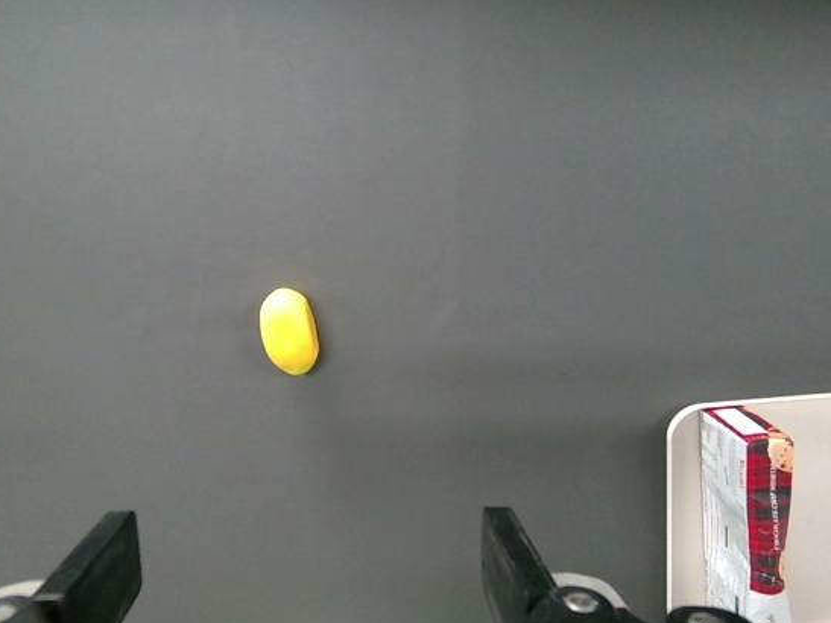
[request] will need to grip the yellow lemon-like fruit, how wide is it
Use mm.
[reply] It's about 55 mm across.
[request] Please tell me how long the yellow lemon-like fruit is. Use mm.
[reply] Maybe 87 mm.
